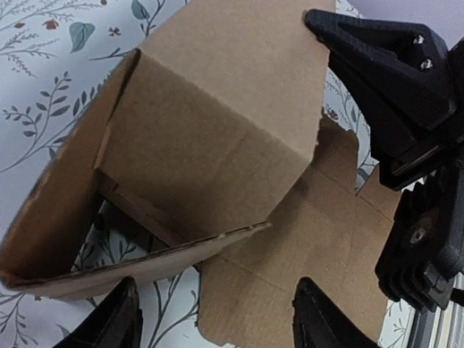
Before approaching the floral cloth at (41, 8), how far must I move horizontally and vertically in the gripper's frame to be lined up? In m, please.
0.137 metres to the left, 0.095 metres up
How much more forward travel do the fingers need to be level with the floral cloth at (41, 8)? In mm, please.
about 158 millimetres
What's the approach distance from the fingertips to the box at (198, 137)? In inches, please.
about 0.9 inches
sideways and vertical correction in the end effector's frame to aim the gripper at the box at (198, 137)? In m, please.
0.006 metres to the left, 0.048 metres up
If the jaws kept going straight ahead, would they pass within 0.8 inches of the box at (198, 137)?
no
